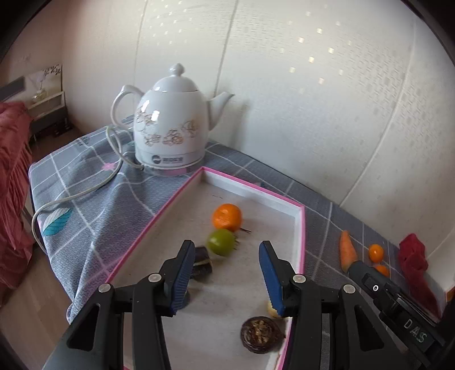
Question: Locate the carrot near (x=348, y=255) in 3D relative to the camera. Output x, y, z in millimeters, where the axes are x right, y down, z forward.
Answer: (197, 91, 220)

